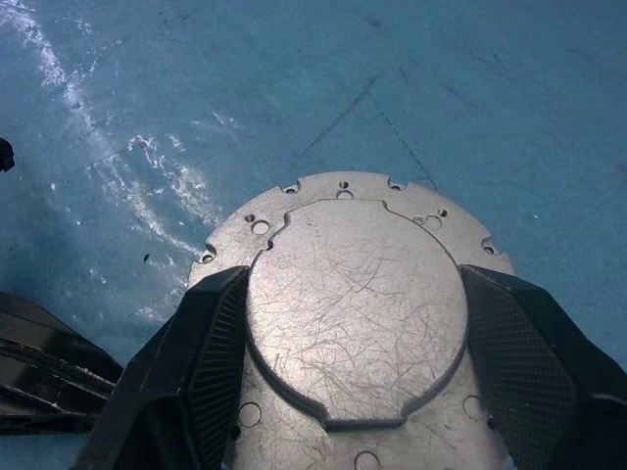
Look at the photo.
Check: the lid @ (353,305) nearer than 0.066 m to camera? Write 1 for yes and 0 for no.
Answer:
0
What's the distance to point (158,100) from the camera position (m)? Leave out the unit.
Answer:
0.180
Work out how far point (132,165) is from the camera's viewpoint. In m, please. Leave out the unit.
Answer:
0.163
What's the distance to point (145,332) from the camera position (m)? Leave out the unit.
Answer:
0.134
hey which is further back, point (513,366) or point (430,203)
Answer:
point (430,203)
